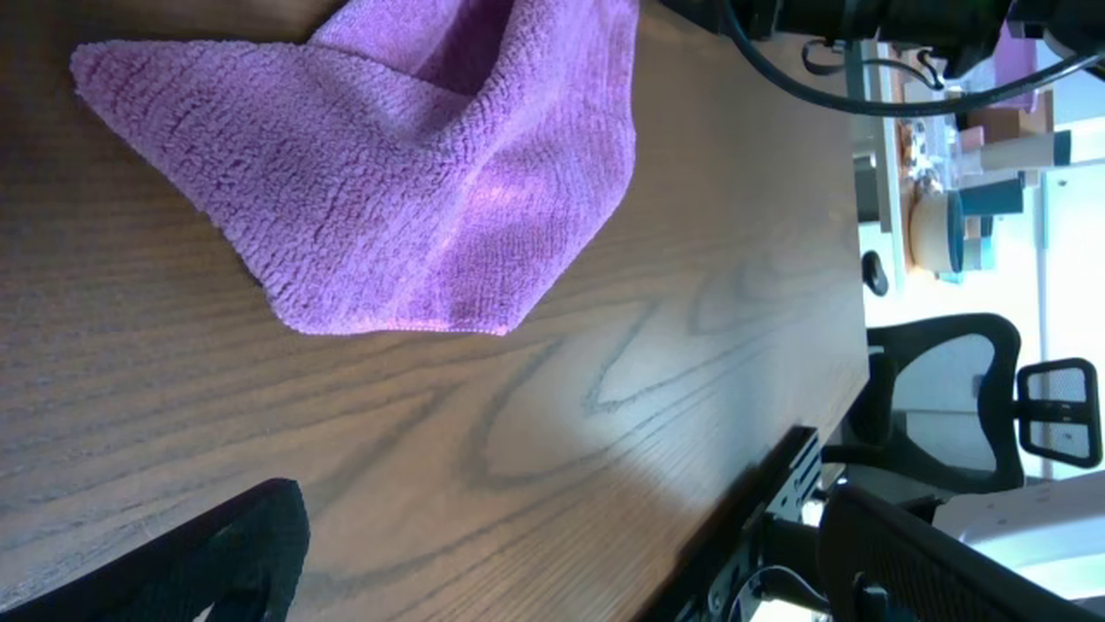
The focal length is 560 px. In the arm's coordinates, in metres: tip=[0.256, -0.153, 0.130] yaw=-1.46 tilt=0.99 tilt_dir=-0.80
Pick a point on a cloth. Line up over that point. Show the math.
Cloth: at (397, 154)
Spot straight below the gripper: (223, 432)
Error right in the picture ≈ 0.043 m
Error up in the picture ≈ 0.101 m
Picture right, in the arm's axes = (cos(yaw), sin(yaw)) = (cos(-1.46), sin(-1.46)) = (0.111, -0.994)
Picture up, in the arm's axes = (-sin(yaw), cos(yaw)) = (0.994, 0.111)
Move = error right · picture right + error up · picture up = 0.043 · (0.111, -0.994) + 0.101 · (0.994, 0.111) = (0.105, -0.032) m
New position = tip + move = (0.256, -0.153) + (0.105, -0.032) = (0.361, -0.185) m
Length of the move = √(0.105² + (-0.032)²) = 0.110 m
Already lined up (within 0.02 m)? 0.110 ≥ 0.02, so no
